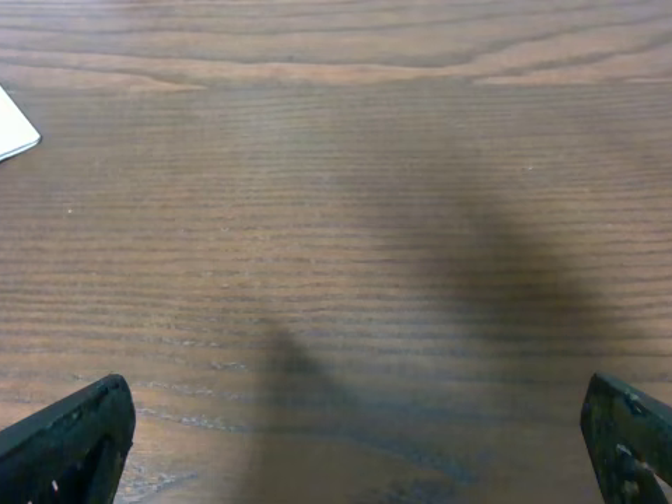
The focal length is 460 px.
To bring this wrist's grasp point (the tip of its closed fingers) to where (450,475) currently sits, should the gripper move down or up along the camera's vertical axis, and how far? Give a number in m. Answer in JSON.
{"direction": "down", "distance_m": 0.035}

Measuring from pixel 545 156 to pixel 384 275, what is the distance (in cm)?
9.6

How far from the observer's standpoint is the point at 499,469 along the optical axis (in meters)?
0.139

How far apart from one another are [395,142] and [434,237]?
55 millimetres

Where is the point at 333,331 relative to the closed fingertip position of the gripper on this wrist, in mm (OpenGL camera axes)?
(-3, 6, -71)

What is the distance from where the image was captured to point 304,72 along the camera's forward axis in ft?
0.792

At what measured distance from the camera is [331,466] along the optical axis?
5.63 inches

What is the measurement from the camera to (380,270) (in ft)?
0.582

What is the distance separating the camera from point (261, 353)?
16.3cm

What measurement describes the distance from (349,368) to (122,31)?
0.798 feet

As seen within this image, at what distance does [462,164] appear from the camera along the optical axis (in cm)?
20.2

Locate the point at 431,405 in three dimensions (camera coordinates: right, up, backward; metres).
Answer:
(0.032, -0.051, -0.150)

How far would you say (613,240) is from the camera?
0.178 m

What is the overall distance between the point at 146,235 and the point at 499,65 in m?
0.194

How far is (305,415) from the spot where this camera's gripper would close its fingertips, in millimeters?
61

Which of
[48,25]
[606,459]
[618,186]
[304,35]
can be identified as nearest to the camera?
[606,459]

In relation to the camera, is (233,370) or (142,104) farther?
(142,104)

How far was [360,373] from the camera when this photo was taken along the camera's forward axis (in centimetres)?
15.7

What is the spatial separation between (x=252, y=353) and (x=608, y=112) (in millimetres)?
198

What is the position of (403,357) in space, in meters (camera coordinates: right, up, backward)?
(0.024, -0.037, -0.159)

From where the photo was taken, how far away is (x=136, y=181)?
20.9cm

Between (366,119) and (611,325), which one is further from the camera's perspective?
(366,119)

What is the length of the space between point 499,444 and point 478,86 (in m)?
0.171

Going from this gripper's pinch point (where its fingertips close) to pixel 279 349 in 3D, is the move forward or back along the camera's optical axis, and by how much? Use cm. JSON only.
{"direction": "forward", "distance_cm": 6.9}

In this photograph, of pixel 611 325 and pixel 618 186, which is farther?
pixel 618 186

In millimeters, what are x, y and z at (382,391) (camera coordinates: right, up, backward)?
(16, -47, -154)

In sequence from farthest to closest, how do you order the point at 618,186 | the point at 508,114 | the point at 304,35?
1. the point at 304,35
2. the point at 508,114
3. the point at 618,186
